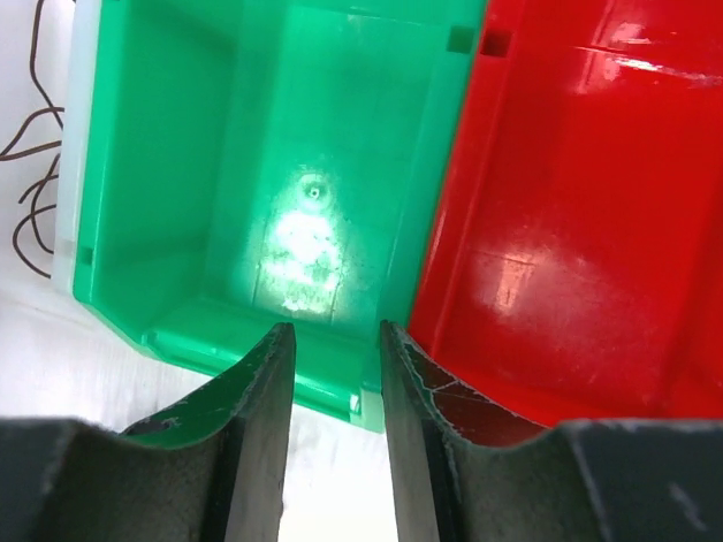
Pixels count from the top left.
**What distance is the surface at <29, 460> from the camera at?**
0.032 m.

**Which sits in front relative to the camera, the surface at <62, 30> or the surface at <15, 387>?**
The surface at <62, 30>.

**Estimate how far from the lens the surface at <378, 266> is.**
0.227 m.

**I want to know how far the surface at <379, 494> is from the camera.**
0.251 m.

**the surface at <428, 514> or the surface at <24, 162> nearer to camera**
The surface at <428, 514>.

